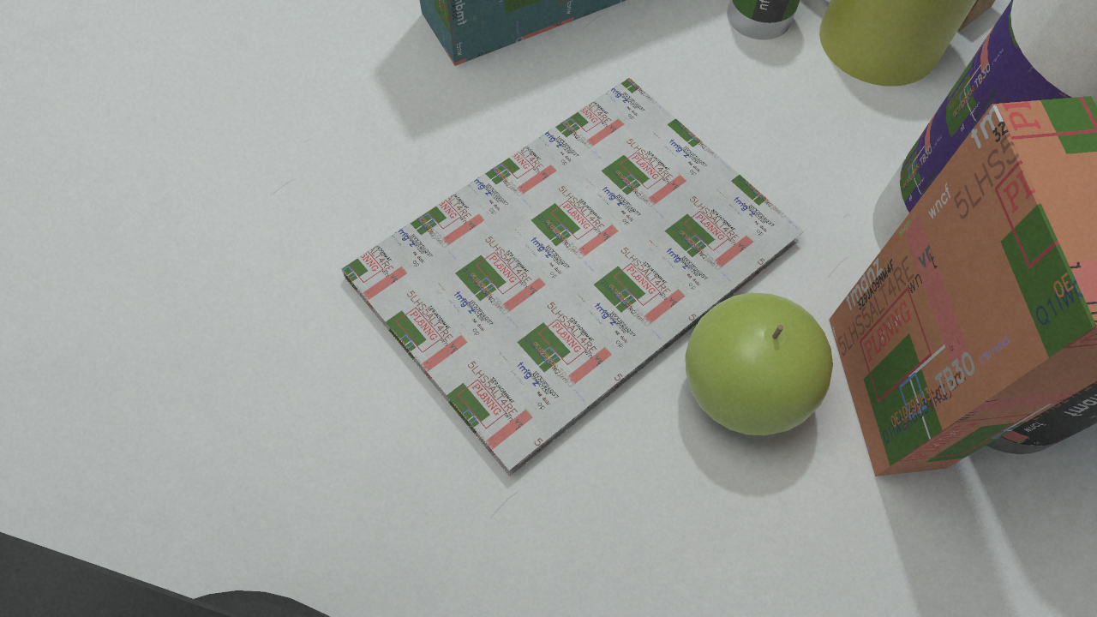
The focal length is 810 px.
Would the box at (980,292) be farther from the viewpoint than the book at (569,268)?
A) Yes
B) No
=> B) No
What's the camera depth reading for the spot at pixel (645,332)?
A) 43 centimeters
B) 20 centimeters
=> A) 43 centimeters
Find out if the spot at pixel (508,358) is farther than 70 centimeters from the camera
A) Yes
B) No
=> B) No
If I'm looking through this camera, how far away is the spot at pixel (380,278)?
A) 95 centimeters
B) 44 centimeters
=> B) 44 centimeters
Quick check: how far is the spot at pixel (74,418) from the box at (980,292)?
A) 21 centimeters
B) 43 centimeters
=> B) 43 centimeters
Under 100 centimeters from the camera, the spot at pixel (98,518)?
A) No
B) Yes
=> B) Yes
